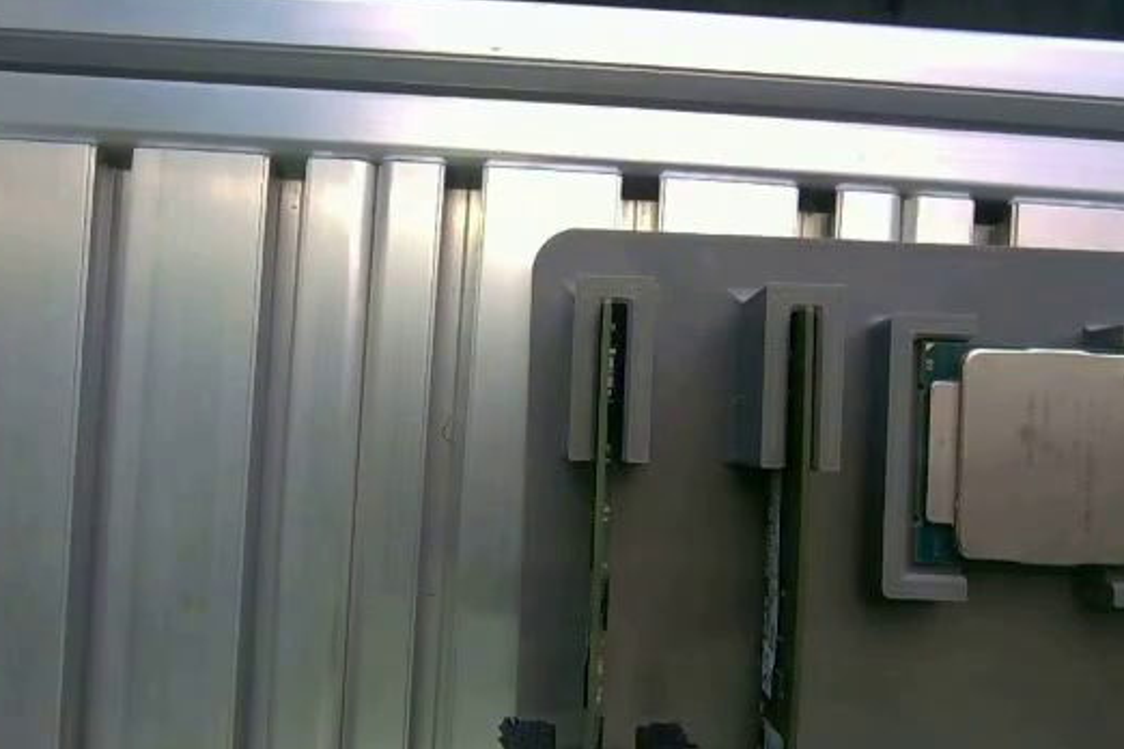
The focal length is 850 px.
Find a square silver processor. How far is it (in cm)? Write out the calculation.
Pixel: (1056, 418)
Edge pixels: (1048, 565), (1057, 352)
Apparent size = √((1057 − 1048)² + (565 − 352)²) = 213 px
Physical size ≈ 4.3 cm
Depth = focal length × physical size ÷ apparent size = 850 × 4.3 ÷ 213 = 17.2 cm
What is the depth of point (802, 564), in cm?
15.8
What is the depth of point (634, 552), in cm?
18.2
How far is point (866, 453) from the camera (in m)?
0.18
